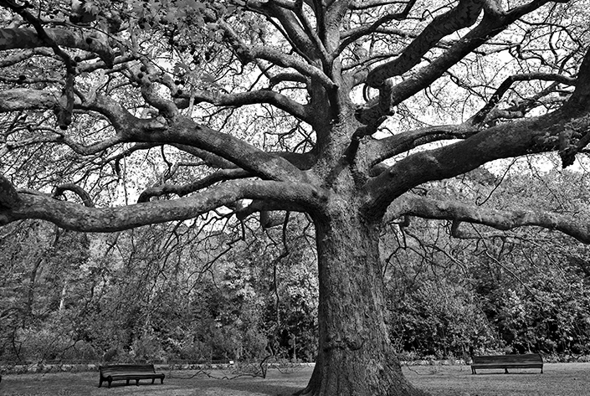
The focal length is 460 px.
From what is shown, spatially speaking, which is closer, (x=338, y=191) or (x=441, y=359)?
(x=338, y=191)

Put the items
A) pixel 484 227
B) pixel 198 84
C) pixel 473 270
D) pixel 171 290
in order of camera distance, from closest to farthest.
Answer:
pixel 198 84, pixel 171 290, pixel 484 227, pixel 473 270

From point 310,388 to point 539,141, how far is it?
502 centimetres

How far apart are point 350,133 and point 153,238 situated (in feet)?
16.9

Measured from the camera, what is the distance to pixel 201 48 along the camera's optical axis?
4.92m

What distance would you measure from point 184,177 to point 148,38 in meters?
5.16

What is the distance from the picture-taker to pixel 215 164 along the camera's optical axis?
905 centimetres

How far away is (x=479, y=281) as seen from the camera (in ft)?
57.7

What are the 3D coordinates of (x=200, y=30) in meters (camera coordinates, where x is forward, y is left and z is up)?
(4.68, 0.97, 1.71)

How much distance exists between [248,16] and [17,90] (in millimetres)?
4663

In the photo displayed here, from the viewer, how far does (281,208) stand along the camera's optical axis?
8788mm

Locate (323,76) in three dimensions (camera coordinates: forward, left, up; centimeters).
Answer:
(741, -46, 196)

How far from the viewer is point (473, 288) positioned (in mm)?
17010

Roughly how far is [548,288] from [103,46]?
15.4 m

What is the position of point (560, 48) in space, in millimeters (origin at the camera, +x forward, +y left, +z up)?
(8571, -4946, 2796)

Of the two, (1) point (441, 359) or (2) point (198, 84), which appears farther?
(1) point (441, 359)

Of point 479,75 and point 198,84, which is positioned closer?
point 198,84

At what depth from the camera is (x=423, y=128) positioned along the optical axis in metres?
8.25

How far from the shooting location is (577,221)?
8264 mm

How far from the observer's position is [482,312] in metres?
16.5

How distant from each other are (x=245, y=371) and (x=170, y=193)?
23.9ft

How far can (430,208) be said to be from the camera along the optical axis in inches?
341

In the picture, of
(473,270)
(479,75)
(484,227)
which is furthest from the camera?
(473,270)
